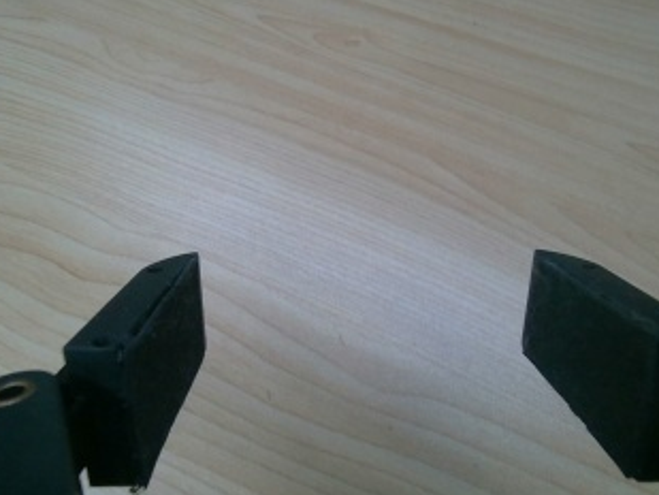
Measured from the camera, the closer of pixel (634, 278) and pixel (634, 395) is pixel (634, 395).
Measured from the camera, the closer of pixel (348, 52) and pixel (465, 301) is pixel (465, 301).
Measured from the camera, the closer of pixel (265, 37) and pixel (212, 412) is pixel (212, 412).
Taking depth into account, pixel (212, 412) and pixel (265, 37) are 21.2 centimetres apart.
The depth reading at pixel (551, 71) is 26.1 centimetres.
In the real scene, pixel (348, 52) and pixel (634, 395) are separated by 24.1 centimetres, point to point.
